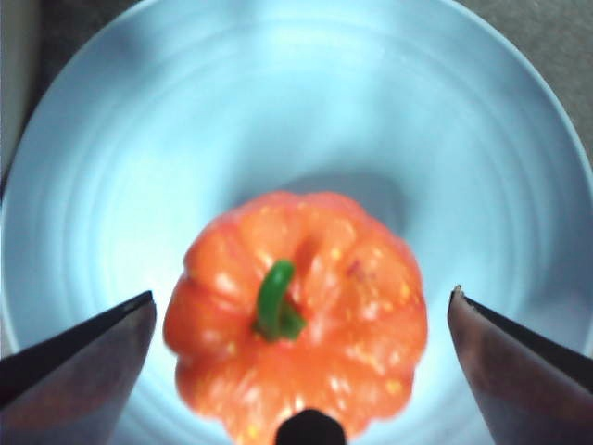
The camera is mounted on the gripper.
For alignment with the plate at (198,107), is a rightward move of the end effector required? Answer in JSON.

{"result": false}

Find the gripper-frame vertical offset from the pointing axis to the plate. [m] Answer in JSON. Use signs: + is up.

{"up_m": 0.056}

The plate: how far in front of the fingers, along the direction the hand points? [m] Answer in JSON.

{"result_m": 0.048}

